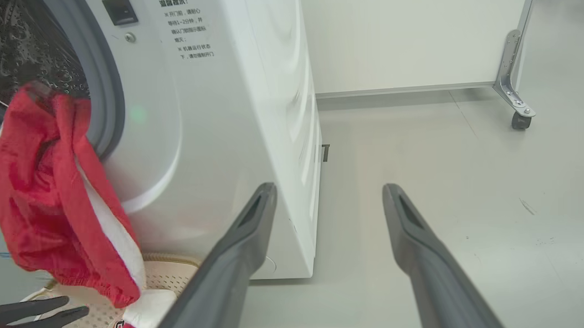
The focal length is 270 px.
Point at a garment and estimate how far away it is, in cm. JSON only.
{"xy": [64, 222], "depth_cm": 33.1}
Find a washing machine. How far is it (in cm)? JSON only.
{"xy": [172, 42], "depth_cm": 21.3}
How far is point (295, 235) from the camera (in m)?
0.39
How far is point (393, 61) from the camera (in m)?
0.78
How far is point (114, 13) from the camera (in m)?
0.21
